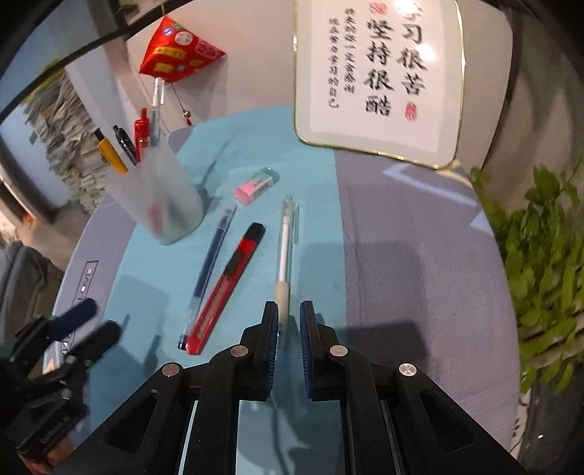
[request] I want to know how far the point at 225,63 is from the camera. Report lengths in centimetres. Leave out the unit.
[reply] 40.6
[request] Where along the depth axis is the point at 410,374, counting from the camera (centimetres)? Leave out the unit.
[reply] 6.2
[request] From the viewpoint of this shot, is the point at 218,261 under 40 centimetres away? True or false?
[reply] true
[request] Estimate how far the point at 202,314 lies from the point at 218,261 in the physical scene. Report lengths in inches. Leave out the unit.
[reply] 1.9
